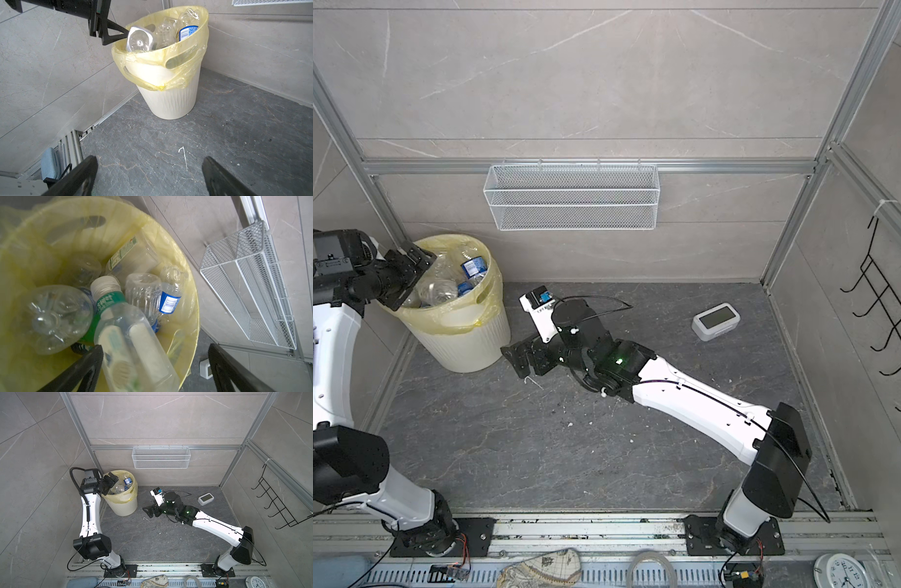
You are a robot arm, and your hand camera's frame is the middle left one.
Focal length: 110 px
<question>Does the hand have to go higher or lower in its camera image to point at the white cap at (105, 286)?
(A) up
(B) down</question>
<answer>(A)</answer>
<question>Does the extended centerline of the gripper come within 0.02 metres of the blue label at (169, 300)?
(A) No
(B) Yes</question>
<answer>(A)</answer>
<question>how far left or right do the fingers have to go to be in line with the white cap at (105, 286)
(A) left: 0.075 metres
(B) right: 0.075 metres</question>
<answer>(A)</answer>
